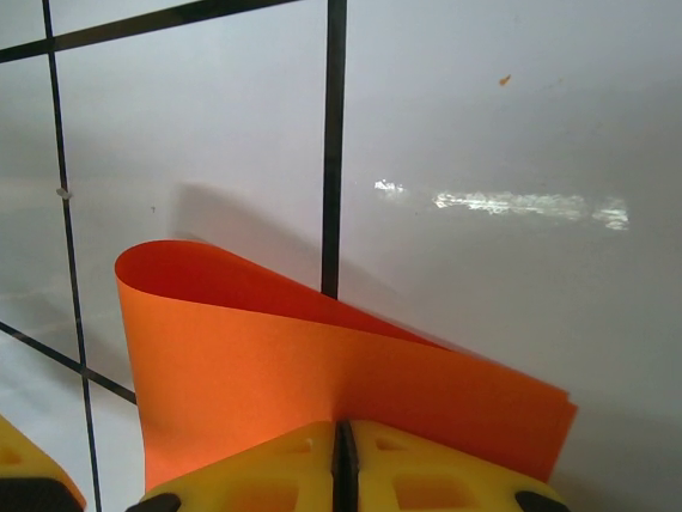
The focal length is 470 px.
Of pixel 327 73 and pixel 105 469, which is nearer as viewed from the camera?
pixel 327 73

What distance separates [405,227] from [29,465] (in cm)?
9.4

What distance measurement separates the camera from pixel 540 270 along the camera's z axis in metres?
0.067

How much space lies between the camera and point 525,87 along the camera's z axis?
0.065 m

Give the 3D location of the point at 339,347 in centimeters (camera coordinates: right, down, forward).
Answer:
(0.0, 1.6, 8.3)

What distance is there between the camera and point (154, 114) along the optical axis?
11.1cm

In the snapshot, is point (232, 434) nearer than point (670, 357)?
No

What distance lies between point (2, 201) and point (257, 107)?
0.131m

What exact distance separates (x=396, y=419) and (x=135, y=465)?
0.104m

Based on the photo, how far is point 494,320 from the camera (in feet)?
0.236

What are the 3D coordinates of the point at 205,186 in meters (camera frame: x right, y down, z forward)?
(-0.030, -0.015, 0.105)

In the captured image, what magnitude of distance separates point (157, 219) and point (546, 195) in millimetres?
90

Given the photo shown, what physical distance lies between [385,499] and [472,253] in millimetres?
37

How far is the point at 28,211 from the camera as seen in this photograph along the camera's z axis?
15.8 centimetres

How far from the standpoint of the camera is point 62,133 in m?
0.137

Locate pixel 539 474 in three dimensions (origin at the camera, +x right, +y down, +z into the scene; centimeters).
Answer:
(3.0, 3.3, 7.1)

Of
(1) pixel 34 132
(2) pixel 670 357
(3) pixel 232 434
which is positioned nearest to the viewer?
(2) pixel 670 357

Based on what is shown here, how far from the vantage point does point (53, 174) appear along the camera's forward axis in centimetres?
14.4

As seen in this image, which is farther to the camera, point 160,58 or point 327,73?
point 160,58

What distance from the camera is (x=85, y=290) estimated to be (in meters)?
0.144

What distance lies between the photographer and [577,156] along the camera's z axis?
0.062 metres

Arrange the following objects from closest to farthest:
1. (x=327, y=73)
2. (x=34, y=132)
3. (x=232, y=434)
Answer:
(x=327, y=73)
(x=232, y=434)
(x=34, y=132)

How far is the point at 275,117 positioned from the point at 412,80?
29mm
